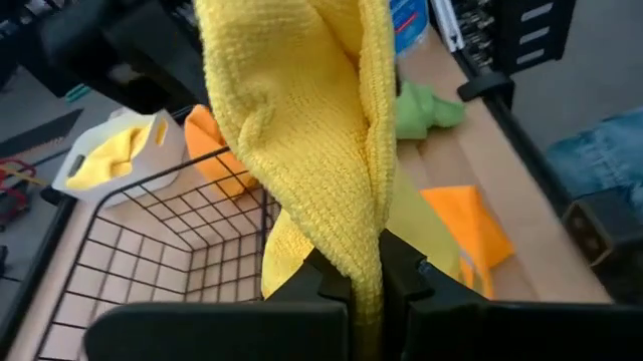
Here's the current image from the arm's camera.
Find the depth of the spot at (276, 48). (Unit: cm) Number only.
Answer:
8.1
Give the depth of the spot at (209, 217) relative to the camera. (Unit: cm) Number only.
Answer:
46.9
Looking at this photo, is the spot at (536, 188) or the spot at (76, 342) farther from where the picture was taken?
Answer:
spot at (76, 342)
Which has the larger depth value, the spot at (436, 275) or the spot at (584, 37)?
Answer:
spot at (584, 37)
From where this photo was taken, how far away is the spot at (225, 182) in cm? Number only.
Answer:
43.5
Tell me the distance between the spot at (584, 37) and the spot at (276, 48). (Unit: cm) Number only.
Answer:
185.9
